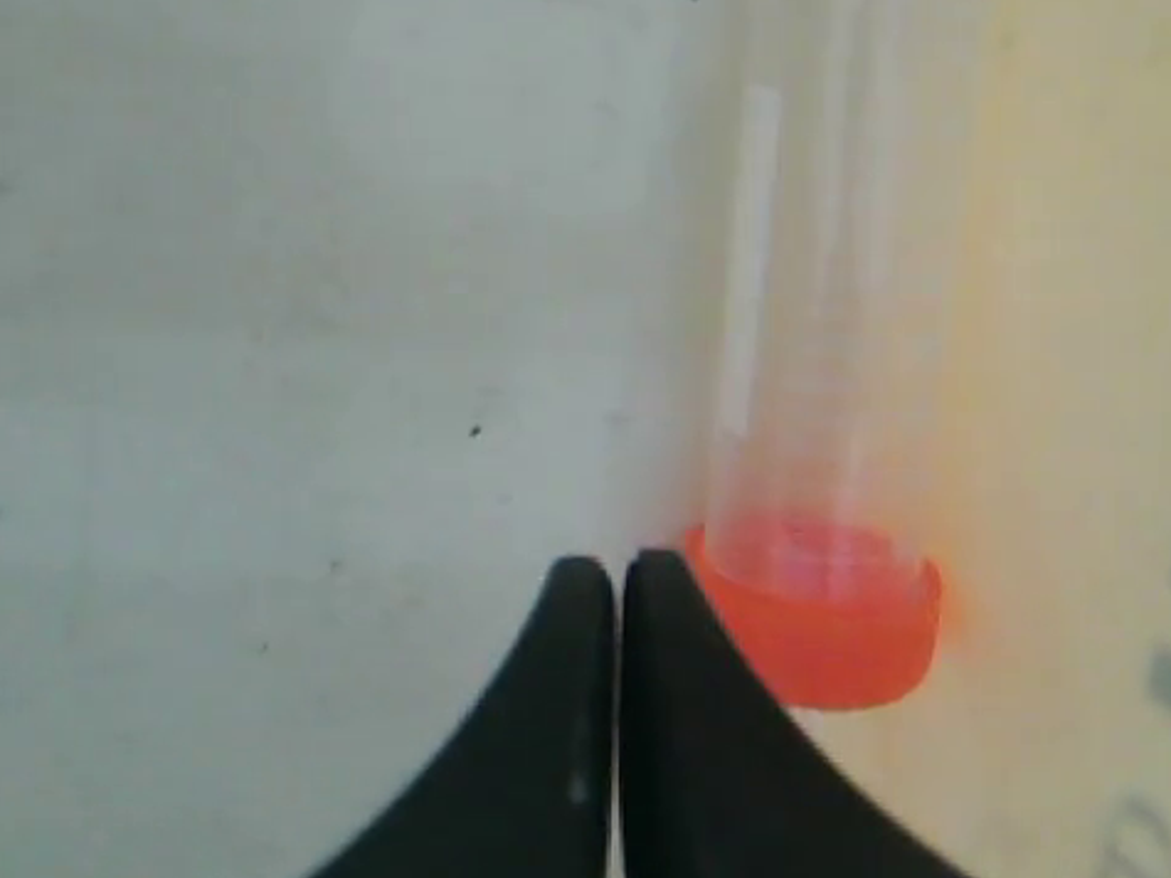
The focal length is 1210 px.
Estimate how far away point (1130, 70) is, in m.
0.136
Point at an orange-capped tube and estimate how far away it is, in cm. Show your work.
Pixel: (814, 568)
Edge pixels: (729, 269), (948, 284)
Size in the image = sqrt((948 - 729)**2 + (284 - 269)**2) = 220 px
True size ~ 2.9 cm
Distance from the camera = focal length * true size / size in the image = 1210 * 2.9 / 220 = 15.9 cm
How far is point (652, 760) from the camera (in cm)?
8.3
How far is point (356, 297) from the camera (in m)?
0.145
